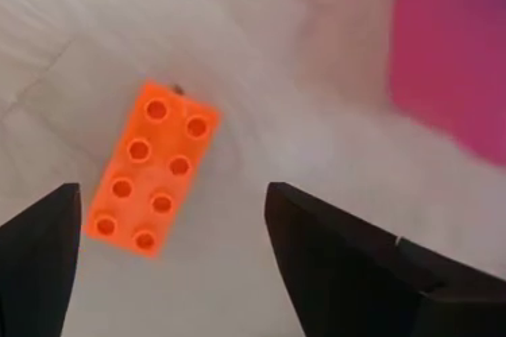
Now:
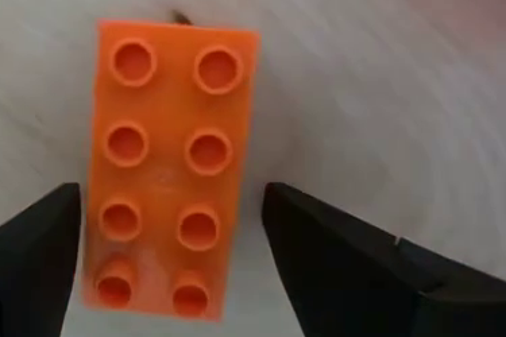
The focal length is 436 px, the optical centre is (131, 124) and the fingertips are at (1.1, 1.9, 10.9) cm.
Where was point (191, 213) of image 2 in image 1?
[161, 195]
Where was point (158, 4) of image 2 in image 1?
[169, 82]
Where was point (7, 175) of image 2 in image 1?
[61, 174]
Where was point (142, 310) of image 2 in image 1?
[118, 242]
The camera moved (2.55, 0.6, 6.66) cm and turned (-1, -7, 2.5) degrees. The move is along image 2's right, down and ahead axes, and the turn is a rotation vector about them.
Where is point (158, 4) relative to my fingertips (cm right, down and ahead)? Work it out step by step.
Match in image 1: (169, 82)
Lens distortion: small
Without the rotation = (169, 82) rotated by (1, 7, -2.5) degrees = (222, 71)
Disparity in y = 71 - 4 = 67 px
Pixels from centre = 71 - 124 = -53 px
Depth = (focal length · move down - pixels from centre · move ahead) / disparity = (436 · 0.6 - (-53) · 6.66) / 67 = (261.6 - (-352.98)) / 67 = 614.58 / 67 = 9.2 cm
Right of the camera = (x - centre x) · depth / focal length = (158 - 131) · 9.2 / 436 = 0.6 cm
Down from the camera = (y - centre y) · depth / focal length = (4 - 124) · 9.2 / 436 = -2.5 cm
Offset = (right, down, depth) - fingertips = (0.6, -2.5, 9.2) - (1.1, 1.9, 10.9) = (-0.5, -4.4, -1.7) cm
Between the fingers? no
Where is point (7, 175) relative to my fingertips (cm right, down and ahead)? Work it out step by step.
Match in image 1: (61, 174)
Lens distortion: small
Without the rotation = (61, 174) rotated by (1, 7, -2.5) degrees = (117, 168)
Disparity in x = 117 - 7 = 110 px
Pixels from centre = 117 - 131 = -14 px
Depth = (focal length · move right - pixels from centre · move ahead) / disparity = (436 · 2.55 - (-14) · 6.66) / 110 = (1111.8 - (-93.24)) / 110 = 1205.04 / 110 = 11.0 cm
Right of the camera = (x - centre x) · depth / focal length = (7 - 131) · 11.0 / 436 = -3.1 cm
Down from the camera = (y - centre y) · depth / focal length = (175 - 124) · 11.0 / 436 = 1.3 cm
Offset = (right, down, depth) - fingertips = (-3.1, 1.3, 11.0) - (1.1, 1.9, 10.9) = (-4.2, -0.6, 0.1) cm
Between the fingers? maybe
